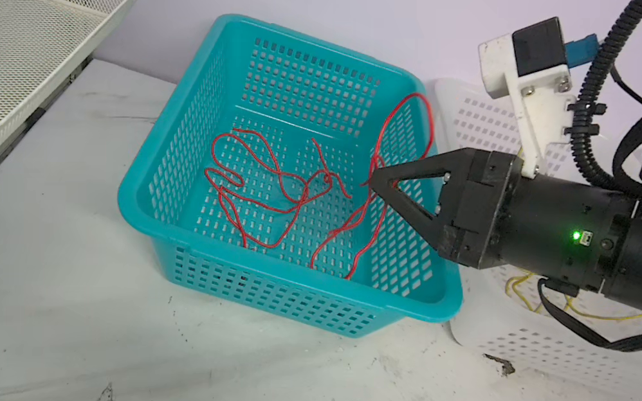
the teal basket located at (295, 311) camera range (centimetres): 36.9
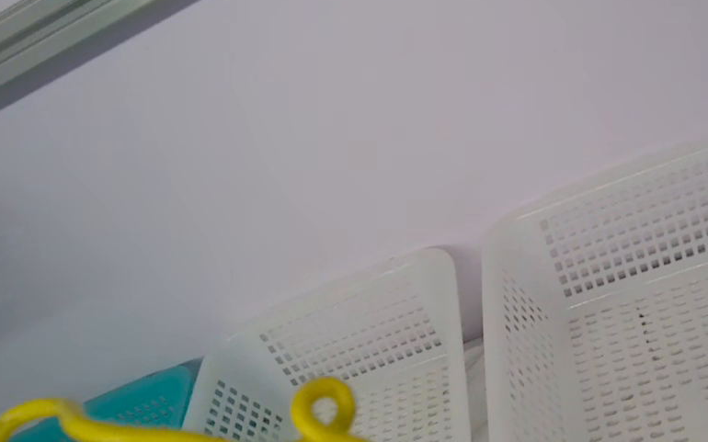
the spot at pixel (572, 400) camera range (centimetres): 47.4
